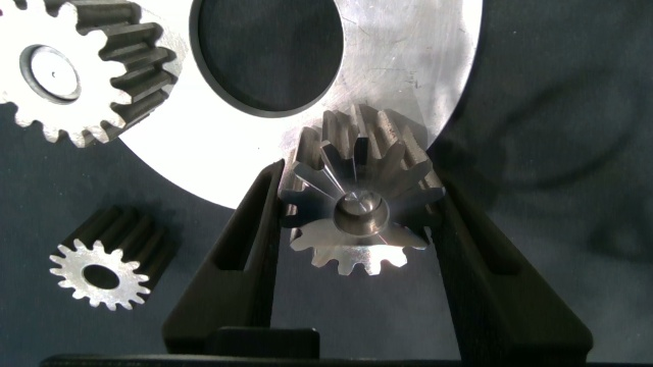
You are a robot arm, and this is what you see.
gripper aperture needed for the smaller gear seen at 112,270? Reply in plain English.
Width-wise, the smaller gear seen at 112,270 comes in at 3.8 cm.
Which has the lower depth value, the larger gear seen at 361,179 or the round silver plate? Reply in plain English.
In the comparison between the larger gear seen at 361,179 and the round silver plate, the closer to the camera is the larger gear.
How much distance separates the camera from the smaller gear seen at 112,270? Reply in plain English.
Looking through the camera, the smaller gear seen at 112,270 is about 14.0 cm away.
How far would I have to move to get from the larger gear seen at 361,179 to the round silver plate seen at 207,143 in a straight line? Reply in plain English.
The straight-line distance between the larger gear seen at 361,179 and the round silver plate seen at 207,143 is 6.3 cm.
